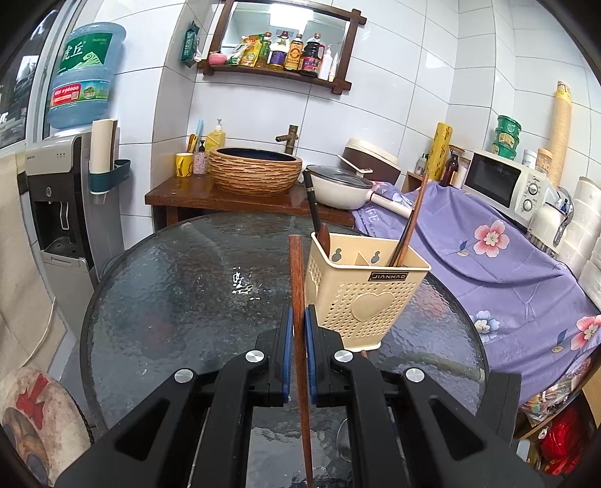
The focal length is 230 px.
Question: Quick one: depth of the point at 397,397? A rough figure will do.
Answer: The depth of the point at 397,397 is 61 millimetres.

Question: How distant is the point at 138,273 from the point at 417,261? A rough figure will do.
Answer: Taking depth into account, the point at 417,261 and the point at 138,273 are 461 millimetres apart.

Question: Compared with the point at 453,91, is the point at 207,392 farther from the camera? Yes or no?
Answer: no

Question: Depth to the point at 443,104, please. A rough figure will do.
Answer: In this image, the depth of the point at 443,104 is roughly 1033 millimetres.

Question: What distance is the point at 417,261 from the camera at? A rough figure will do.
Answer: Measured from the camera, the point at 417,261 is 273 millimetres away.

Question: Determine the distance from the point at 397,397 to the point at 448,134. A rough figure will do.
Answer: The straight-line distance between the point at 397,397 and the point at 448,134 is 1399 millimetres.

Question: Where along the depth axis is the point at 448,134, counting from the camera? A rough figure will do.
Answer: The camera sees the point at 448,134 at a depth of 966 millimetres.

